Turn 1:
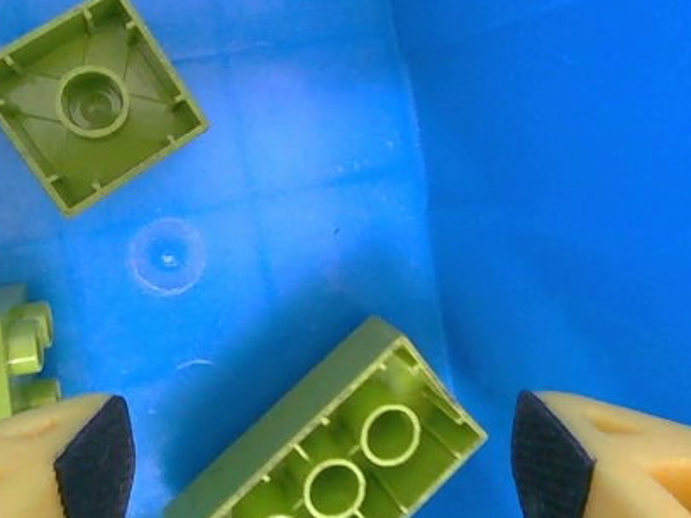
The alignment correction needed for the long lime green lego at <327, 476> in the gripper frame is zero inches right and two inches down.
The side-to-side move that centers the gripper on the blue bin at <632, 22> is two inches right.
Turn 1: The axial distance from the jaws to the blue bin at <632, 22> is one inch.
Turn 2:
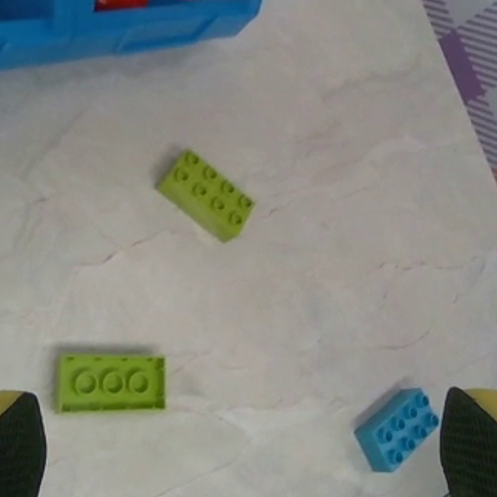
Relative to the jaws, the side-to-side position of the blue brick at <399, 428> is five inches right.
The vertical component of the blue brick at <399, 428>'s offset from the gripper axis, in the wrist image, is eleven inches down.
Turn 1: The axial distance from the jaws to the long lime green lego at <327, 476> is one inch.
